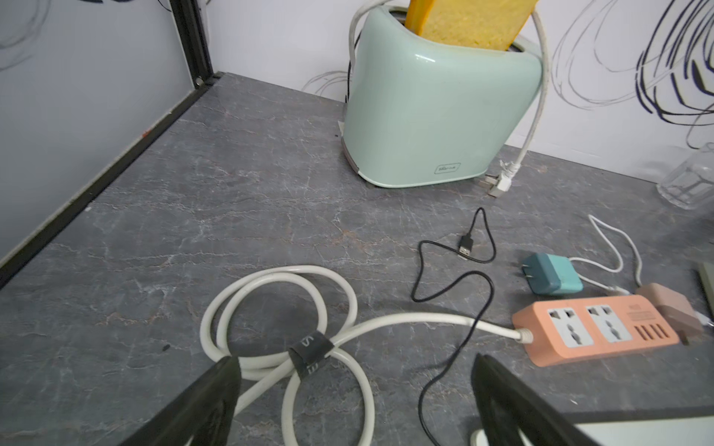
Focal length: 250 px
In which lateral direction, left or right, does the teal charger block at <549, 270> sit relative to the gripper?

right

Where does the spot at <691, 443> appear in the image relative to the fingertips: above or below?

below

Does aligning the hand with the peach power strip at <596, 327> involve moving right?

yep

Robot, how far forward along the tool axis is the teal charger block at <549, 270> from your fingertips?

164 mm

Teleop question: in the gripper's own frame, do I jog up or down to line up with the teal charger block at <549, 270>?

down

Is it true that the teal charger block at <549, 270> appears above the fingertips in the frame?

yep

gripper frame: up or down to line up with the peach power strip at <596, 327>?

down

